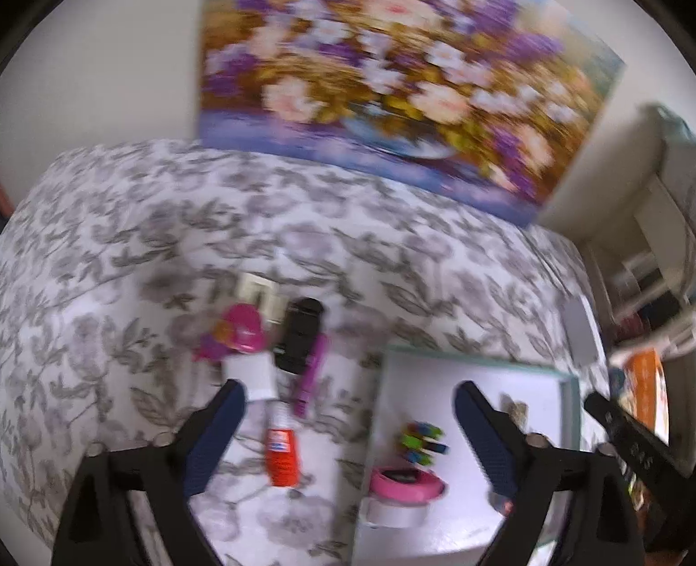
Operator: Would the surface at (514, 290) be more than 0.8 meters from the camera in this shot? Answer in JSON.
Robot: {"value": false}
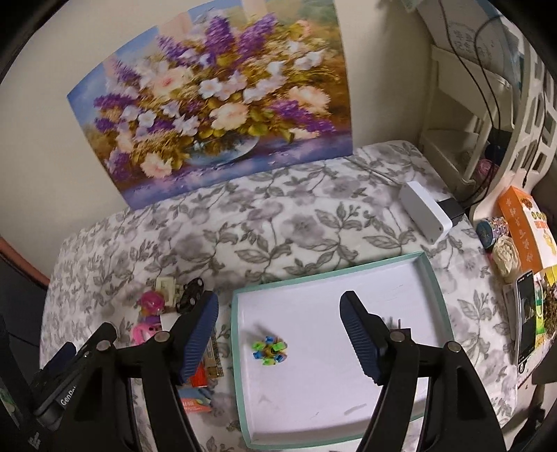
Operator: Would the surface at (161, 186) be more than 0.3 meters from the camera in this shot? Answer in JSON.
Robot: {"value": true}
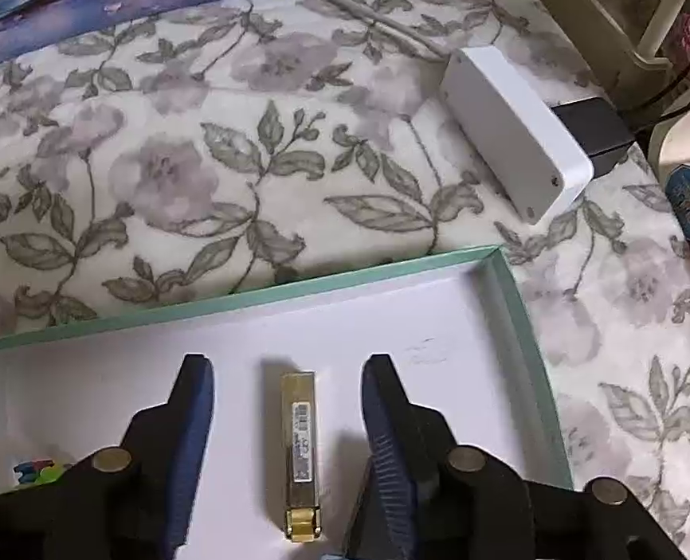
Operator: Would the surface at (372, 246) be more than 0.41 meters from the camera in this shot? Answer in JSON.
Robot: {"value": false}
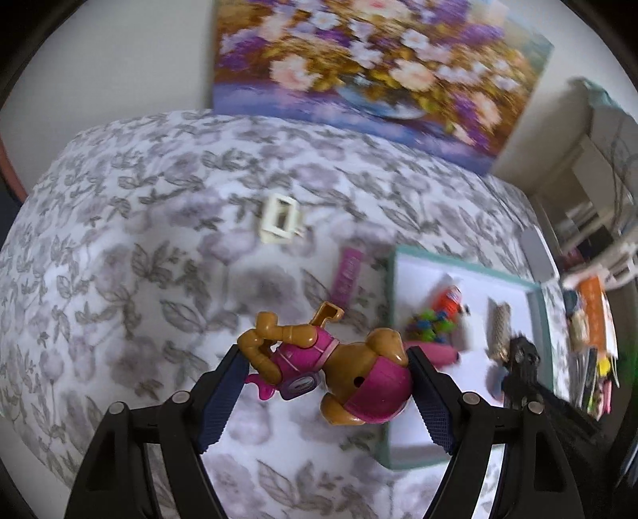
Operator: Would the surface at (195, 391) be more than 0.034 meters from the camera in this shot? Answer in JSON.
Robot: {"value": true}
